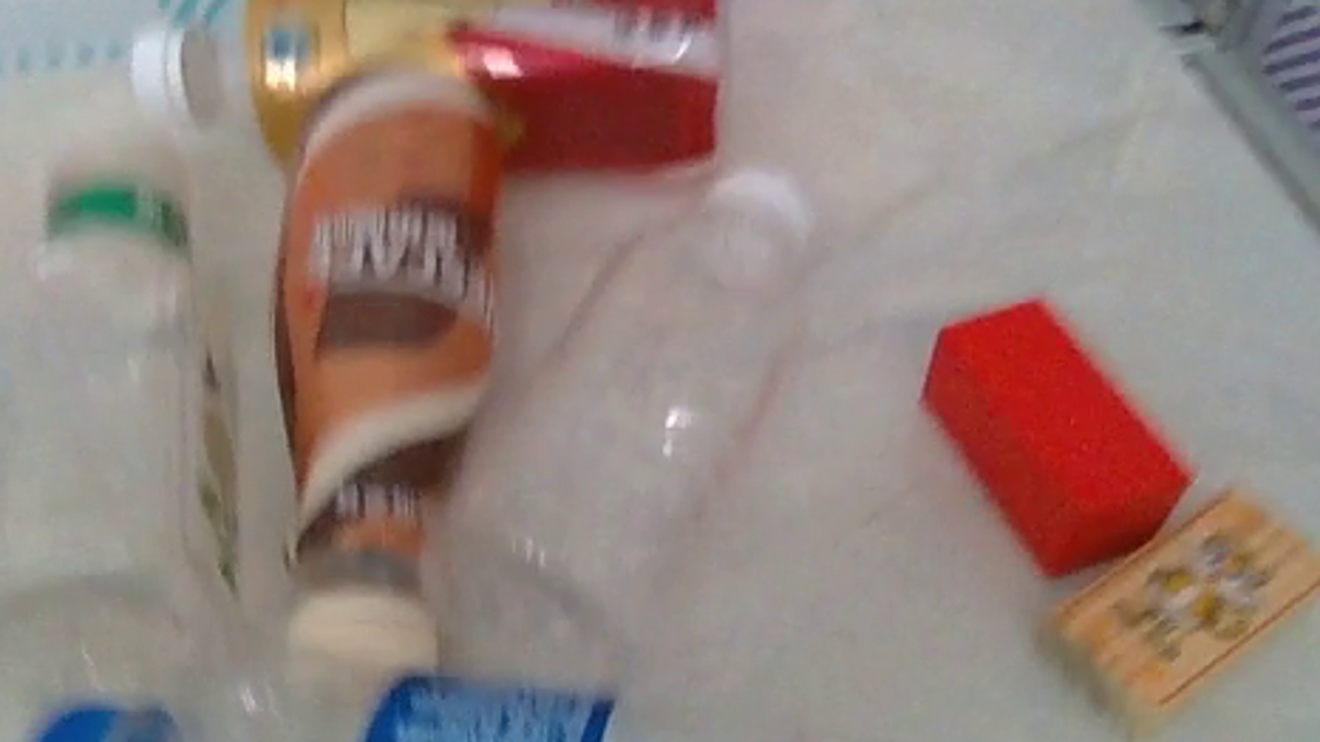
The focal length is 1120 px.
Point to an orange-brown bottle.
(383, 338)
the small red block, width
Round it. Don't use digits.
four centimetres
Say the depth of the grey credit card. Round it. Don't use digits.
not in the image
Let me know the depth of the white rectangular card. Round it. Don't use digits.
no white rectangular card in this image
